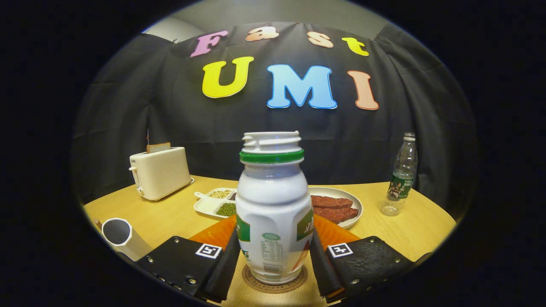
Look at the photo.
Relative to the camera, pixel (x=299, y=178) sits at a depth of 90 mm.
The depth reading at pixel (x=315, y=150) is 675 mm.
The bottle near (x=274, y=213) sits 78 mm from the camera.
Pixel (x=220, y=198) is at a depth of 360 mm.
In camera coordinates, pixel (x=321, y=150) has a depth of 671 mm.
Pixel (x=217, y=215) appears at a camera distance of 273 mm.
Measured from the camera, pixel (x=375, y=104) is 588 mm away.
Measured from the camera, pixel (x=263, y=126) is 675 mm away.
